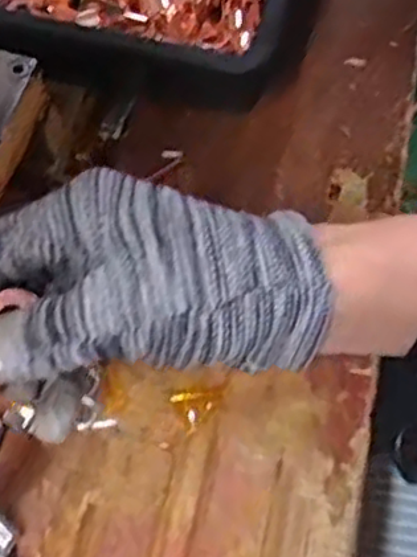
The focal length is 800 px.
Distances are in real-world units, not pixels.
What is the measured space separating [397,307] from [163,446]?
0.14 m

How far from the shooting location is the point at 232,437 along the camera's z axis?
36.8 centimetres

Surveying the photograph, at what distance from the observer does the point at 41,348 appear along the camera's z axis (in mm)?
245

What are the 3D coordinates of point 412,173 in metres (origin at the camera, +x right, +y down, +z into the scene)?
(0.306, -0.157, 1.197)

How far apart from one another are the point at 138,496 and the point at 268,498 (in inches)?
2.17

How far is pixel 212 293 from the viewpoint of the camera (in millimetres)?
245

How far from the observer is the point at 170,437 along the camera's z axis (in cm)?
36.9

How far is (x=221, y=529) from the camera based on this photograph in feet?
1.17

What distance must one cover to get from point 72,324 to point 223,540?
15.2 centimetres

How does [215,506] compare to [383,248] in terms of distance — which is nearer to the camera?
[383,248]

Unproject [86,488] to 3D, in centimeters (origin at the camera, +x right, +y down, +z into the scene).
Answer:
(-5.2, 8.8, 36.3)

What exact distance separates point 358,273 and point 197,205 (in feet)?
0.18

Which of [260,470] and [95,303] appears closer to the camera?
[95,303]

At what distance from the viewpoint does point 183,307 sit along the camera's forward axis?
0.24 metres

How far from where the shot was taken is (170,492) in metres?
0.36

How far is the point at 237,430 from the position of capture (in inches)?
14.52

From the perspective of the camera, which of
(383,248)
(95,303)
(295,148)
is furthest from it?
(295,148)

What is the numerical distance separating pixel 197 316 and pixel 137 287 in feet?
0.07

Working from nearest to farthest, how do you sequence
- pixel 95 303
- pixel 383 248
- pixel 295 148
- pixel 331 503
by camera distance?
pixel 95 303 < pixel 383 248 < pixel 331 503 < pixel 295 148

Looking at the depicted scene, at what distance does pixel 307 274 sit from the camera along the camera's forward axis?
249 millimetres

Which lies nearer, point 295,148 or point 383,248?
point 383,248

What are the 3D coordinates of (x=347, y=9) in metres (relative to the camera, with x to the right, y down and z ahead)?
(0.083, -0.158, 0.457)

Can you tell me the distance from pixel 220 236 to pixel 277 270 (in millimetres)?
21
